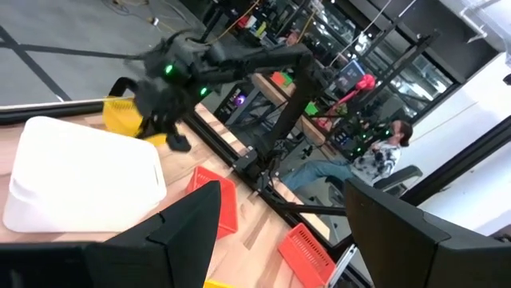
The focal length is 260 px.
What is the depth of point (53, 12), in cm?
228.6
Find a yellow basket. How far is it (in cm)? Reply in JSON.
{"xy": [128, 124], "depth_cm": 55.3}
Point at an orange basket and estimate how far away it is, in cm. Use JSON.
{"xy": [302, 251], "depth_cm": 73.1}
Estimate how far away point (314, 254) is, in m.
0.75
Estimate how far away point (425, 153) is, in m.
4.66
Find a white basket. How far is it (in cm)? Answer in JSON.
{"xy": [88, 187], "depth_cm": 34.5}
